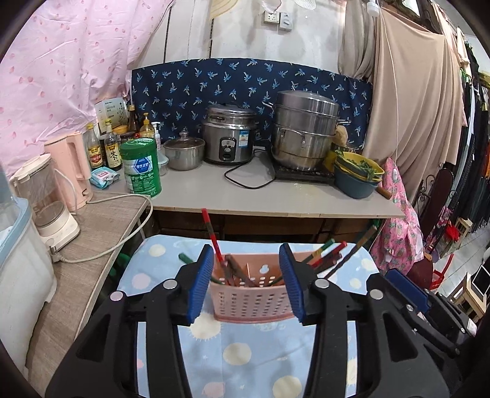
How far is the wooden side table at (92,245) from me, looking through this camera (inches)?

13.4 inches

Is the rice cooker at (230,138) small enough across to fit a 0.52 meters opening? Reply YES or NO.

YES

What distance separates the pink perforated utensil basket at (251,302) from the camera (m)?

0.265 meters

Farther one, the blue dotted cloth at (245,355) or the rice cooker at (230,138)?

The rice cooker

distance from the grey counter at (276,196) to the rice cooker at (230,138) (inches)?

12.4 inches

